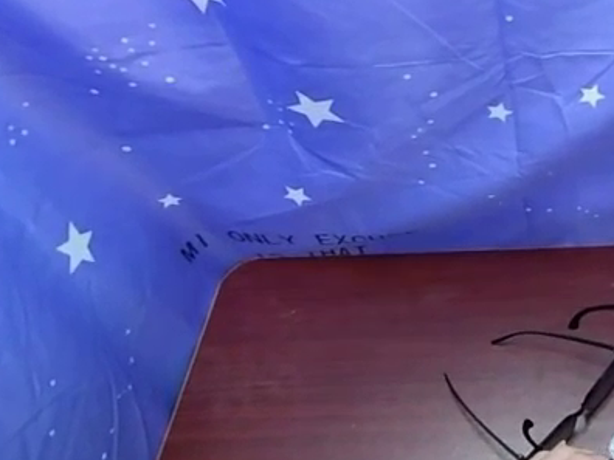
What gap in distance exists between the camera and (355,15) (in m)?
0.52

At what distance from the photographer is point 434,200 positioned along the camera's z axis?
723 mm

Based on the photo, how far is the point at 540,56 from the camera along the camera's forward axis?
0.53 meters

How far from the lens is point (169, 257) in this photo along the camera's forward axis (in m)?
0.83

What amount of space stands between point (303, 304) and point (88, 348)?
221 mm

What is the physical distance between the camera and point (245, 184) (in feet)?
2.52

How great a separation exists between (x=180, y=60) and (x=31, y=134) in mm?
137

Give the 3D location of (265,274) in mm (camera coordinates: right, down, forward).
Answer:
(-43, 57, 916)

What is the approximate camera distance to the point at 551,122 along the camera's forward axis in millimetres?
575

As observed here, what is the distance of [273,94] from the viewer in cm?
63.7

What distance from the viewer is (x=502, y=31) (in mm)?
519

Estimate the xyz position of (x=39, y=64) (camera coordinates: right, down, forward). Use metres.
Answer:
(-0.188, -0.138, 0.628)

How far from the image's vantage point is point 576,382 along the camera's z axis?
0.69 m

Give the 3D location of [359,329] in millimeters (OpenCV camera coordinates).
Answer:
(56, 116, 793)

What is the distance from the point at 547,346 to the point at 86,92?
0.48m
